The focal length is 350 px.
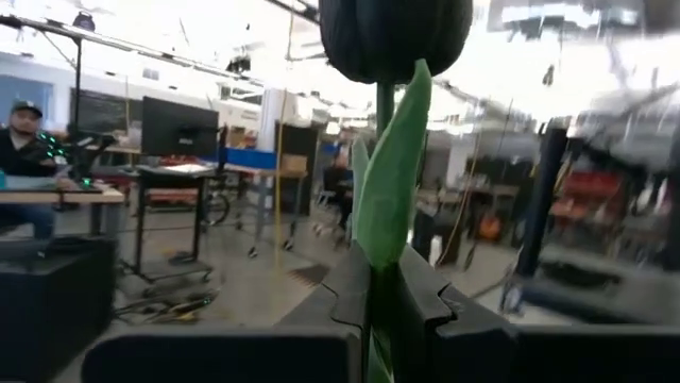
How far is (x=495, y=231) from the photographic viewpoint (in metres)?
5.014

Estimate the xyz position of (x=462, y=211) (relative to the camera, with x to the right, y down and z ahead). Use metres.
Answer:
(1.819, 0.244, 5.219)

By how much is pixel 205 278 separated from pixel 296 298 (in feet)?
2.848

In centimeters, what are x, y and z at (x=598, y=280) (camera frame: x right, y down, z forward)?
(66.5, 22.1, 88.5)

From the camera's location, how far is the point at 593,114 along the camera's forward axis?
4.042 m

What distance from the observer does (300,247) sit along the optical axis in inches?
177.79

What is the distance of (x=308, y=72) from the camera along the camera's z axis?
504.3 centimetres

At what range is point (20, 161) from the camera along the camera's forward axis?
2.153 m

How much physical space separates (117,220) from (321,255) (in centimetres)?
238.6

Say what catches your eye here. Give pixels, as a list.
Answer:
- black-headed tulip (395, 37)

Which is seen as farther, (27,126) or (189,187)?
(189,187)

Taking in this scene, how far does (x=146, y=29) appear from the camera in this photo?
3.831 meters

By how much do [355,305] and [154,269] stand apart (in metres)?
3.321

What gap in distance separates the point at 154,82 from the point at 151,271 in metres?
2.323

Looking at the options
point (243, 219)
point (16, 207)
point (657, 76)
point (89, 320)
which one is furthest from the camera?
point (243, 219)

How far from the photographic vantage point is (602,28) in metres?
3.853

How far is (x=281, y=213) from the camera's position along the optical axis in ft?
15.008

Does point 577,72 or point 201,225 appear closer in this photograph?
point 201,225
